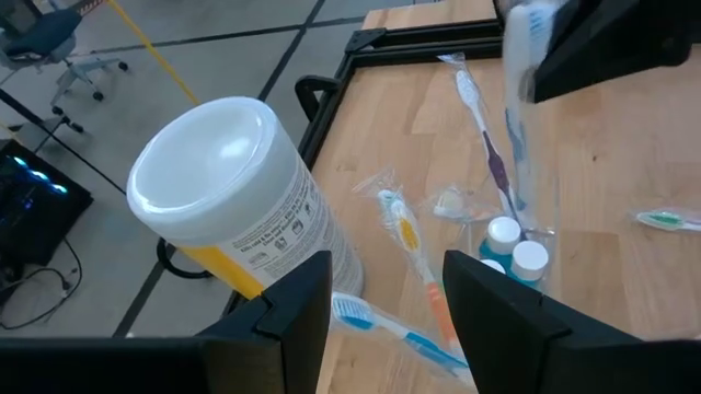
Query: Which ways, and how much each, should the gripper shift so its fingertips land on the toothbrush located at (354, 313)? Reply in plain English.
Result: The move is 1.0cm left, 6.4cm down and 5.8cm forward.
